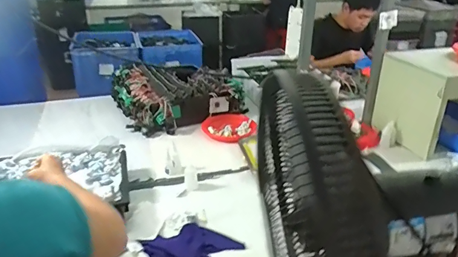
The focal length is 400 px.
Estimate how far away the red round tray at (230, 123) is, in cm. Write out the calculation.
Opposite edges: (200, 128), (256, 128)
Real size ~ 21.0 cm
Apparent size = 256 - 200 = 56 px
Depth = focal length * real size / apparent size = 400 * 21.0 / 56 = 150.0 cm
